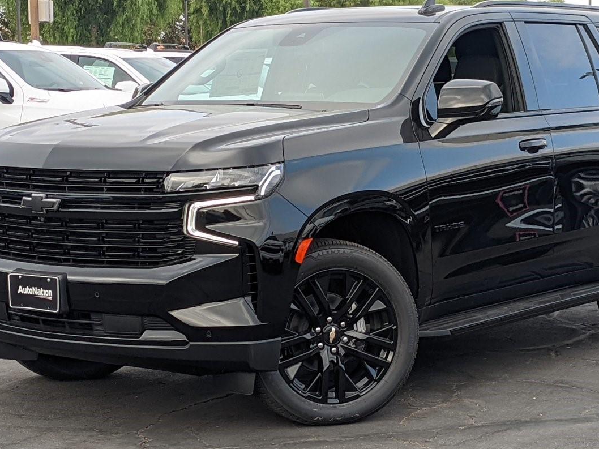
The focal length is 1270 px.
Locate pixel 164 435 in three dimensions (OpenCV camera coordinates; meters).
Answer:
(-0.57, 0.89, 5.36)

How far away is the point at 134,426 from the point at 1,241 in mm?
981

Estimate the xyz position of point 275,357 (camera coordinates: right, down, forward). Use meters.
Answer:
(-0.10, 0.53, 5.09)

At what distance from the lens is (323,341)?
538 centimetres

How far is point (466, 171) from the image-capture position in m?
5.96

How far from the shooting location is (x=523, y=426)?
5495mm

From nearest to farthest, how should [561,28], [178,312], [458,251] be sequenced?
[178,312] → [458,251] → [561,28]

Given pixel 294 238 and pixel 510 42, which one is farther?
pixel 510 42

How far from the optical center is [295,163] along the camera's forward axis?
517 cm

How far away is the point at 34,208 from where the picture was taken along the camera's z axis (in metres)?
5.24

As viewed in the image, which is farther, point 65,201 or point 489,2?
point 489,2

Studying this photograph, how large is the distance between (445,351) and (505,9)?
6.28 feet

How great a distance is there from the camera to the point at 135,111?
6.19 m

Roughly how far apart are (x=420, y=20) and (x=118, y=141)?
74.4 inches

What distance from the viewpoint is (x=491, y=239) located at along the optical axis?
609 centimetres

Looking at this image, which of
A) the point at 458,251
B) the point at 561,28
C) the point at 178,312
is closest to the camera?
the point at 178,312

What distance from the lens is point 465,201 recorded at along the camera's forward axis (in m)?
5.93

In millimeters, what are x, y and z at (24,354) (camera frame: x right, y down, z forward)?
(-1203, 570, 5579)

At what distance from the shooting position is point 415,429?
544 cm

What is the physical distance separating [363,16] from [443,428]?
7.42 feet

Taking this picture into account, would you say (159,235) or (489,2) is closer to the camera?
(159,235)

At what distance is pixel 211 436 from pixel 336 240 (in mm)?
971

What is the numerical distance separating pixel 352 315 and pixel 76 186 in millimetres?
1288
